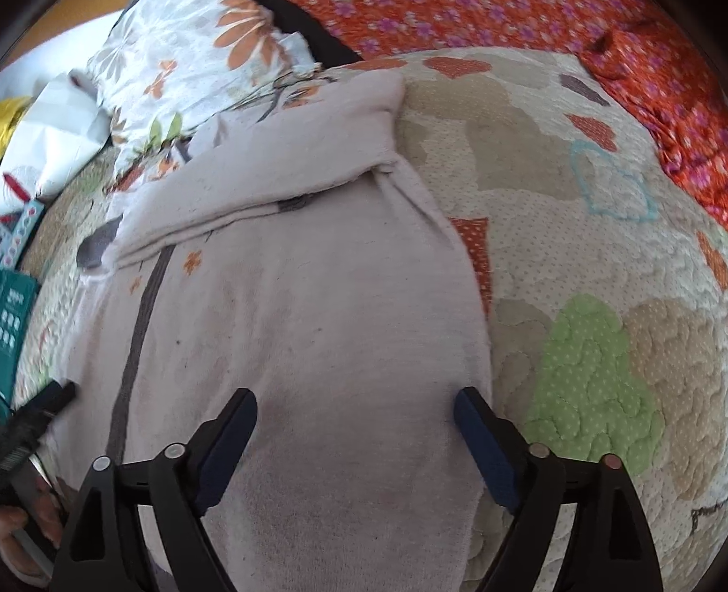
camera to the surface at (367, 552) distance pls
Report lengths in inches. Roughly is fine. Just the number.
3
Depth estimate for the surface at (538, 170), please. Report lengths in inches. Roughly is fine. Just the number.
7
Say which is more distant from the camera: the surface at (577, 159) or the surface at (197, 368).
surface at (577, 159)
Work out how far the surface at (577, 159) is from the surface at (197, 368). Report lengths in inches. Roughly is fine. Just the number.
12
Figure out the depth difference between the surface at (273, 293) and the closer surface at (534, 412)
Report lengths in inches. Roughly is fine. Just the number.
2
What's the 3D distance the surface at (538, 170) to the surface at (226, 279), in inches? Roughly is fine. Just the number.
9
